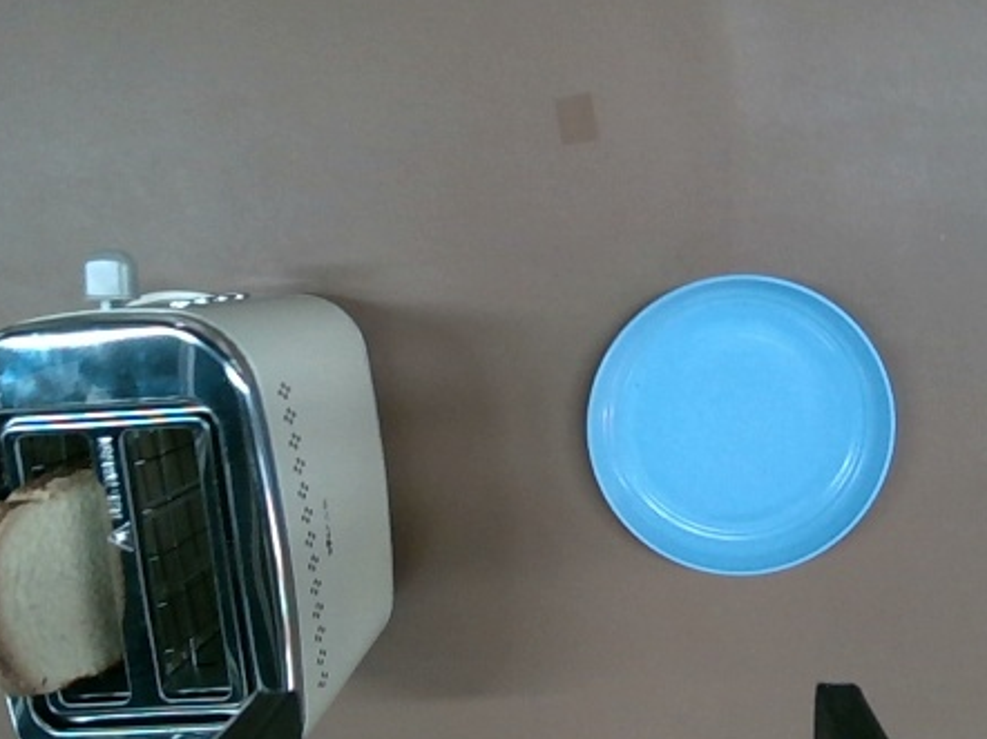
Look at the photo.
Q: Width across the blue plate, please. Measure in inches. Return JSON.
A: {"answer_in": 7.9}
